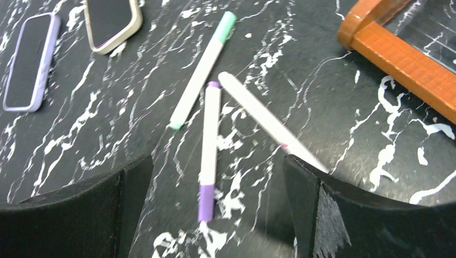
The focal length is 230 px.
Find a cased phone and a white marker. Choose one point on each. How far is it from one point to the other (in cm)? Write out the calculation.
Cased phone: at (30, 64), depth ≈ 33.9 cm
White marker: at (258, 111), depth ≈ 19.3 cm
Gap across the image ≈ 32.6 cm
Depth gap = 33.9 - 19.3 = 14.6 cm
Total distance = sqrt(gap across the image^2 + depth gap^2) = sqrt(32.6^2 + 14.6^2) = 35.7 cm
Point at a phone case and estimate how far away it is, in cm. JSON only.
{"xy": [54, 24], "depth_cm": 34.1}
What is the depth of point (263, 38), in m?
0.212
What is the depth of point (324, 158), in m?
0.173
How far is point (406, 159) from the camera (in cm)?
15.4
